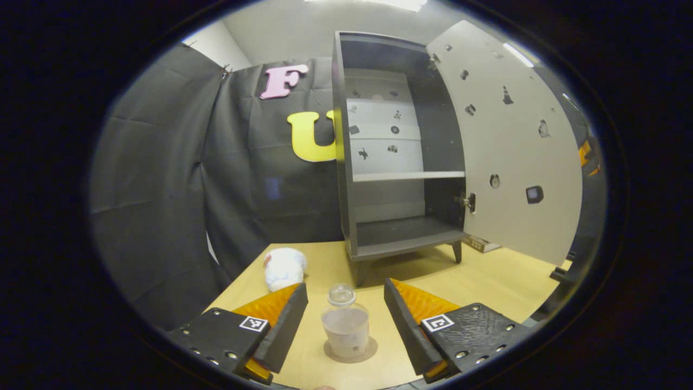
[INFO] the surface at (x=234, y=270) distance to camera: 75.9cm
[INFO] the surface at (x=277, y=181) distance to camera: 79.2cm
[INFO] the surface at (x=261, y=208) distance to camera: 79.3cm
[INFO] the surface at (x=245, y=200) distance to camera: 77.3cm
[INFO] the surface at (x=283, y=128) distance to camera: 78.5cm
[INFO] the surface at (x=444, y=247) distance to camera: 61.8cm
